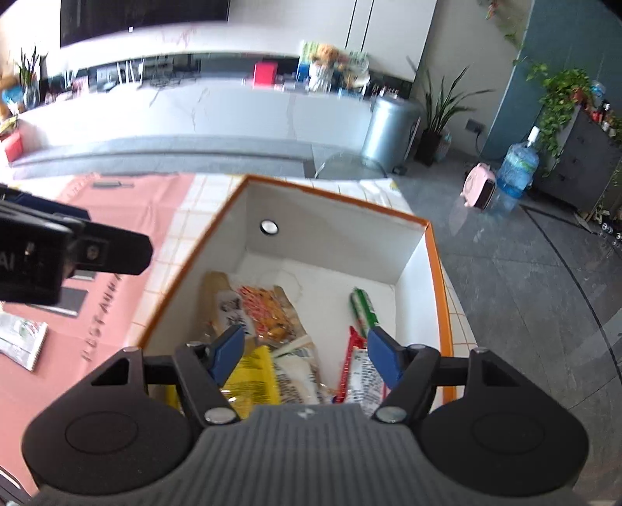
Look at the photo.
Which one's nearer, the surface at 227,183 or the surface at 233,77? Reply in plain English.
The surface at 227,183 and the surface at 233,77 differ in depth, and the closer of them is the surface at 227,183.

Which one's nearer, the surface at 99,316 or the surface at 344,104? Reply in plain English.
The surface at 99,316 and the surface at 344,104 differ in depth, and the closer of them is the surface at 99,316.

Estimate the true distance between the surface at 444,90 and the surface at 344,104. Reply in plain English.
The 3D distance between the surface at 444,90 and the surface at 344,104 comes to 0.74 m.

